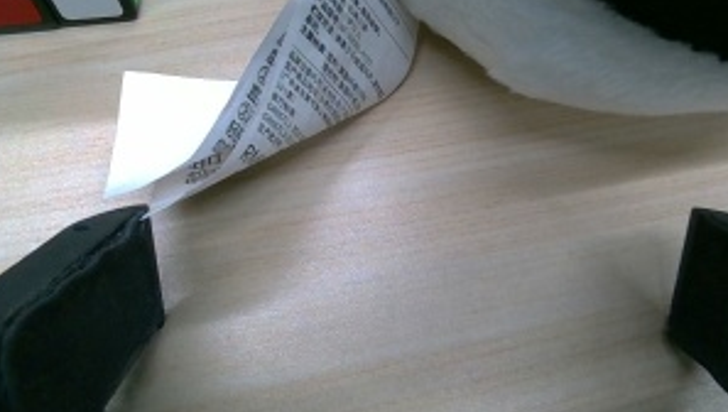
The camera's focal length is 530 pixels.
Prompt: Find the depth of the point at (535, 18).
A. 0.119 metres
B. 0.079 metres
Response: B. 0.079 metres

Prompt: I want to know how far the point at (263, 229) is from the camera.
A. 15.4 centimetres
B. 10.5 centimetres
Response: B. 10.5 centimetres

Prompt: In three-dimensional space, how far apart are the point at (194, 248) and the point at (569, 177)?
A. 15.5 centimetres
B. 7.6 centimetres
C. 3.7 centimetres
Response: B. 7.6 centimetres

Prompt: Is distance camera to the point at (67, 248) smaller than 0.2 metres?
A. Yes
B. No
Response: A. Yes

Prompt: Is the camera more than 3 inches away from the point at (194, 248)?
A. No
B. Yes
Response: B. Yes

